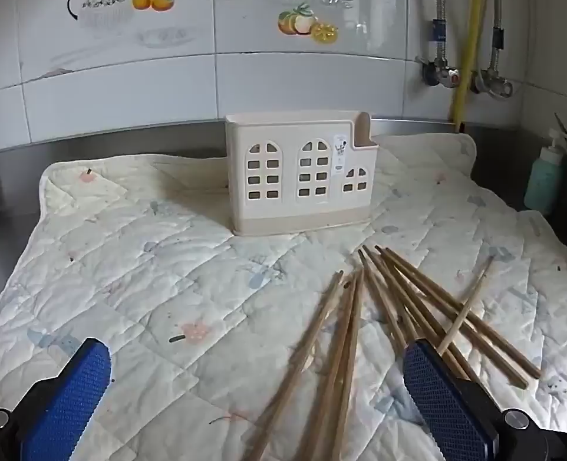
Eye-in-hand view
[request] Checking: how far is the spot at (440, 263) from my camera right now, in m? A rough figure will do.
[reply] 0.41 metres
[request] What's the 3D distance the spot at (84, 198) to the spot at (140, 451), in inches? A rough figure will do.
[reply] 17 inches
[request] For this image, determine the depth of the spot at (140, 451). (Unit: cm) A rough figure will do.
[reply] 20 centimetres
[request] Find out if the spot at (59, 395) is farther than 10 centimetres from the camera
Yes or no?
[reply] no
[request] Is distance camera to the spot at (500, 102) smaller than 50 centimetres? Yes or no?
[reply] no
